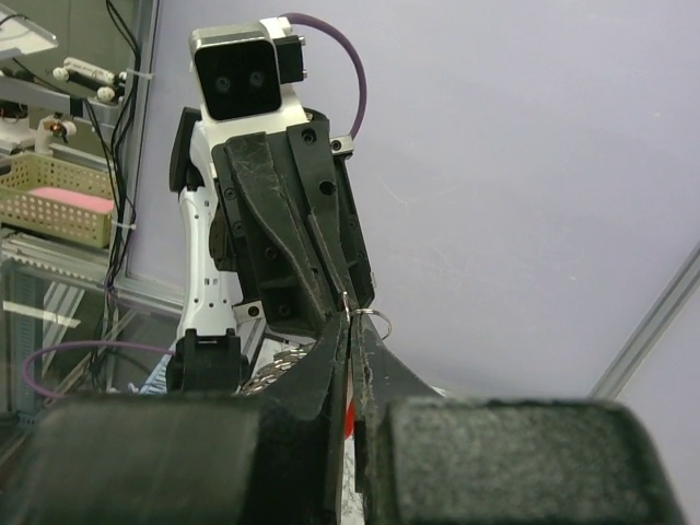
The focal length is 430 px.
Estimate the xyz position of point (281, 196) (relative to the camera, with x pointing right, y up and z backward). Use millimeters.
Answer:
(-34, 33, -200)

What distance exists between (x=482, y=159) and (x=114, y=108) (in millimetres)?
610

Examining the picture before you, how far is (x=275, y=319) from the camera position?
0.215 meters

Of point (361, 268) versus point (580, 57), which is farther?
point (580, 57)

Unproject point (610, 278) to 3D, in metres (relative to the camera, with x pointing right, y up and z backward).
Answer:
(0.491, -0.021, -0.810)

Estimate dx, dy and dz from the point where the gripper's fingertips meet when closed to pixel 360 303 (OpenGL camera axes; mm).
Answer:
(4, 0, -77)

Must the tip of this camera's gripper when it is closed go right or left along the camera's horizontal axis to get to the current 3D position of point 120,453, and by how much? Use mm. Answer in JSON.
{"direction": "left", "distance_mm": 17}

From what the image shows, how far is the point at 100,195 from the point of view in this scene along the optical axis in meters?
1.038

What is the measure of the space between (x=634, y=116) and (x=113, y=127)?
2.796 feet

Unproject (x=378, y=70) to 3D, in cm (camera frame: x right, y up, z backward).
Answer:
(4.0, 31.2, -67.5)

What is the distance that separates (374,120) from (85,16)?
1.995m

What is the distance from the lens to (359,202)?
0.762 metres

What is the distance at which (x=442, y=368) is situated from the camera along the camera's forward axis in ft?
2.954

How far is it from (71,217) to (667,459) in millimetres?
1211

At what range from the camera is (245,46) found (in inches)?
8.19

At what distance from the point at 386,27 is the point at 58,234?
0.742m

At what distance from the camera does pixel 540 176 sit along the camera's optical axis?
0.736m

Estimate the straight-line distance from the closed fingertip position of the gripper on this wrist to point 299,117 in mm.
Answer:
140

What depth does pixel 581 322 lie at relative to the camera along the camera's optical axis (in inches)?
33.51

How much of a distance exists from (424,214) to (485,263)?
151 millimetres

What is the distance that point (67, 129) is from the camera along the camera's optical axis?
115.6 centimetres

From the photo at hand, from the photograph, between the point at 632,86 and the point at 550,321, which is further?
the point at 550,321

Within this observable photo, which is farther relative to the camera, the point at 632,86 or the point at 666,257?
the point at 666,257

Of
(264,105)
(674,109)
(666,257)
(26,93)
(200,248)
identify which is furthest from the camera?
(666,257)

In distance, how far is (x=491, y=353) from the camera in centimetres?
88.5

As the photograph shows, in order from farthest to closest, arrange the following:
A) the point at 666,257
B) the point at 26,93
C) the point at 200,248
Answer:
the point at 666,257 > the point at 26,93 > the point at 200,248

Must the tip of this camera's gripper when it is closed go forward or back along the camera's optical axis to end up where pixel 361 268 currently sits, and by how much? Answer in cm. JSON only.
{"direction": "forward", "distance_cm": 8.3}
